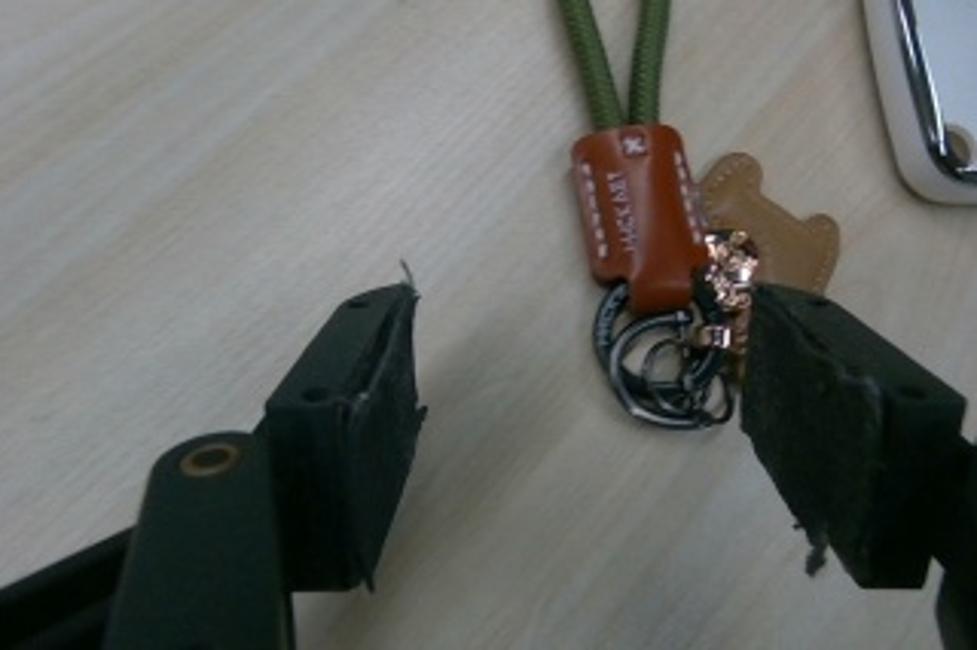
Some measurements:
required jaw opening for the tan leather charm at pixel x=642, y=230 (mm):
25
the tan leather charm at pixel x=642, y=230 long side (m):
0.040
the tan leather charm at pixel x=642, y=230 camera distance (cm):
13.9
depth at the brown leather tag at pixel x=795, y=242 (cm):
15.4
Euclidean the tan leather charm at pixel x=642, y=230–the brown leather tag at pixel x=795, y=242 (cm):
4.1
